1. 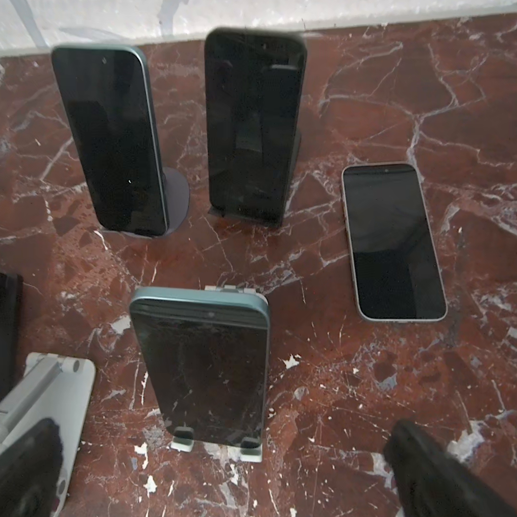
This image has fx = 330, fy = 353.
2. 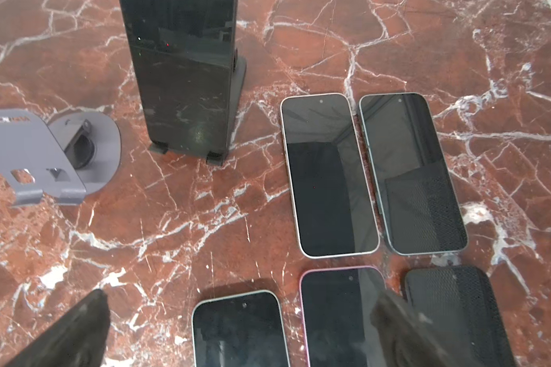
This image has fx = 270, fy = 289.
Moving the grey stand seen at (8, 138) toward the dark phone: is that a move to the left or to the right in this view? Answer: right
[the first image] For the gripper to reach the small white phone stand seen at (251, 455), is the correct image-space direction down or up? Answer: down
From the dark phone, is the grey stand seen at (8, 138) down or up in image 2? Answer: up
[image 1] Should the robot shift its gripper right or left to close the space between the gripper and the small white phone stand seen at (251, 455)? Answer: right
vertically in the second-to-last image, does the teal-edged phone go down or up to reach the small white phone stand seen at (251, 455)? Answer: down
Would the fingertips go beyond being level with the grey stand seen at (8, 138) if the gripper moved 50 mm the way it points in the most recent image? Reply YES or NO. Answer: NO
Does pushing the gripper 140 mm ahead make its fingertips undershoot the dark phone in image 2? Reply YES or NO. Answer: NO
